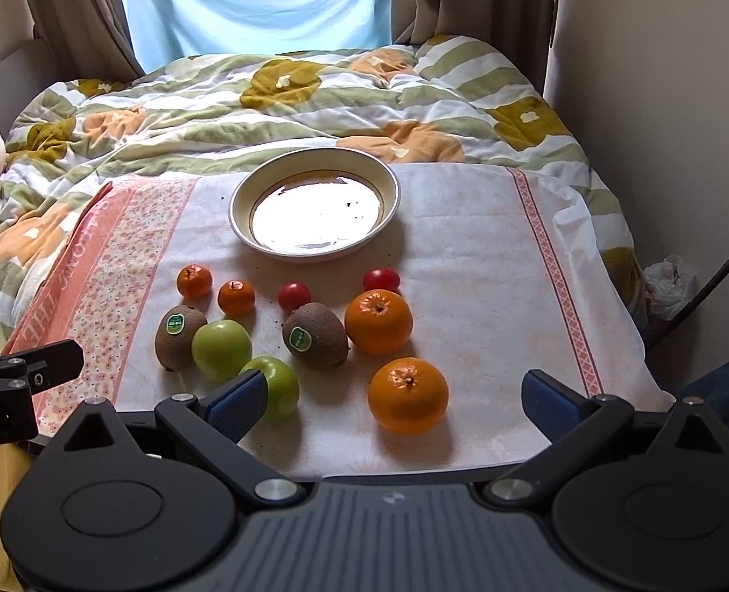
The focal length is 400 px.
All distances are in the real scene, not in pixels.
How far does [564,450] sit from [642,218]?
108.6 cm

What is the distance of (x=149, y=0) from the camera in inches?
46.62

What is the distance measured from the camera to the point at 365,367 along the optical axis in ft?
1.16

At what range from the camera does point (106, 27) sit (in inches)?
43.57

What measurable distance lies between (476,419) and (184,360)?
0.861 feet

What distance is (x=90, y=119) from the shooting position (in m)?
0.99

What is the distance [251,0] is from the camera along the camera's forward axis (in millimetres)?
1261

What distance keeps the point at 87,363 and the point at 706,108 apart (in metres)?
1.14

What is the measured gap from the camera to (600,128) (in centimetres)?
100.3

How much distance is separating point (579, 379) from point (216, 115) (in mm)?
1100

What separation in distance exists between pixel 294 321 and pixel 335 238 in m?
0.14

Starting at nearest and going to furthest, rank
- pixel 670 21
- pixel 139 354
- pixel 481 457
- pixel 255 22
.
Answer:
pixel 481 457 < pixel 139 354 < pixel 670 21 < pixel 255 22

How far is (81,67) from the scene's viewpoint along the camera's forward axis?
1204 mm

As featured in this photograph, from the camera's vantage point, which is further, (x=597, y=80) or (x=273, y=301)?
(x=597, y=80)

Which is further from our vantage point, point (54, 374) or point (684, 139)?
point (684, 139)

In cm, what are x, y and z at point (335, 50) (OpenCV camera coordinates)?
(-12.3, -90.7, 129.2)

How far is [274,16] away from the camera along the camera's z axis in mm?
1326

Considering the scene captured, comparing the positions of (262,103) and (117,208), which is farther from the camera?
(262,103)

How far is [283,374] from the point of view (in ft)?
1.01

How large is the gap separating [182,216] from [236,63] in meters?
0.93

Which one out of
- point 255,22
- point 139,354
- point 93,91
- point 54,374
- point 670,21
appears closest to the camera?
point 54,374

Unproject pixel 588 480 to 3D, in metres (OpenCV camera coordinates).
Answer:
(0.036, 0.031, 0.054)

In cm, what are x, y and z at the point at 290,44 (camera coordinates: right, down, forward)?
(-32.5, -103.7, 141.7)
